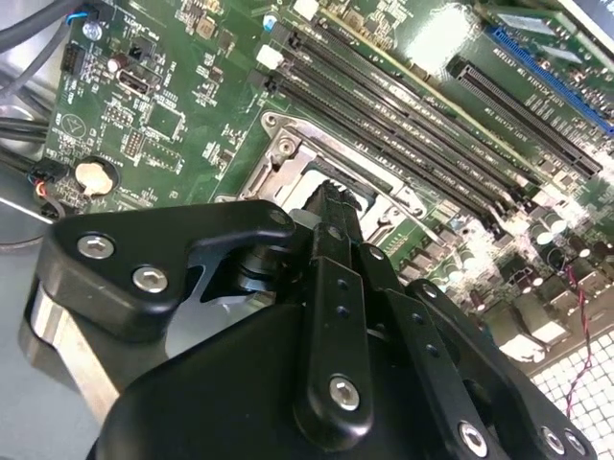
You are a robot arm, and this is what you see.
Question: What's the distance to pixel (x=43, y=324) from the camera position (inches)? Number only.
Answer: 2.8

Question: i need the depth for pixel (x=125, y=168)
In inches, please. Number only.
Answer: 8.1

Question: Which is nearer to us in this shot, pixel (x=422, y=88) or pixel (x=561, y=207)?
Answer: pixel (x=422, y=88)

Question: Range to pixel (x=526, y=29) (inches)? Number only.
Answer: 4.8

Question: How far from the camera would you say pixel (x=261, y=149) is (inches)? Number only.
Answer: 7.7

